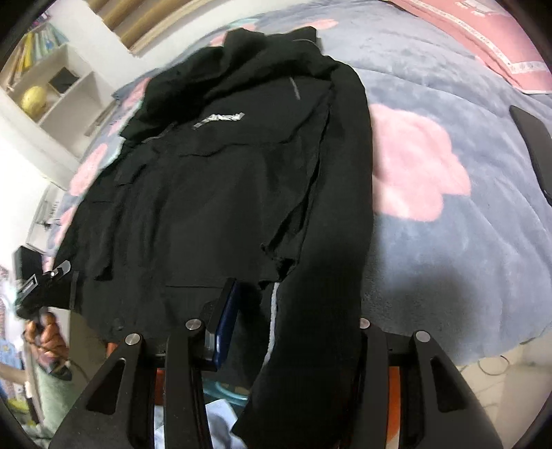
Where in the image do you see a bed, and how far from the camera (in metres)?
(449,249), 0.096 m
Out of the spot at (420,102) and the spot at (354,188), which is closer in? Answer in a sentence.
It looks like the spot at (354,188) is nearer.
